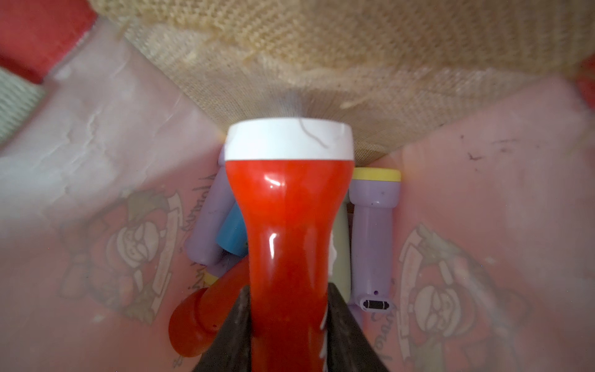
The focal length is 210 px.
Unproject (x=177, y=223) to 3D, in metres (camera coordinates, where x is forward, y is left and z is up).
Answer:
(0.182, 0.098, -0.036)

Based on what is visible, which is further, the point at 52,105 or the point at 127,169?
the point at 127,169

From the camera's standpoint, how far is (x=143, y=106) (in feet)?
0.370

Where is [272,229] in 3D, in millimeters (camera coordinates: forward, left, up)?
(67, 5, -15)

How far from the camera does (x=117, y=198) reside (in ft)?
0.409

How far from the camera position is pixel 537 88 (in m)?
0.071

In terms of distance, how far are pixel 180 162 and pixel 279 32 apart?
137mm

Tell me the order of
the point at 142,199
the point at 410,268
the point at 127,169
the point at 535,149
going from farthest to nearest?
the point at 410,268 → the point at 142,199 → the point at 127,169 → the point at 535,149

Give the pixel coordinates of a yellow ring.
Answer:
(376, 175)

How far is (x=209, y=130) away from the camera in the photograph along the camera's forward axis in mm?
186

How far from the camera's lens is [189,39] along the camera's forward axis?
0.074 meters

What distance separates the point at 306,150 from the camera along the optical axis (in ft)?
0.206

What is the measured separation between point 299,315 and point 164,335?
0.166 meters

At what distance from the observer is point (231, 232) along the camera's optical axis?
189 millimetres

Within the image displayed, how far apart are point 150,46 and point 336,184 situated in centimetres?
8.8

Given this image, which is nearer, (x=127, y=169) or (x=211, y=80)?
(x=211, y=80)

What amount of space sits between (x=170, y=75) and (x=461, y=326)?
21.2 cm

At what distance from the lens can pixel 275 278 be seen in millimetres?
67
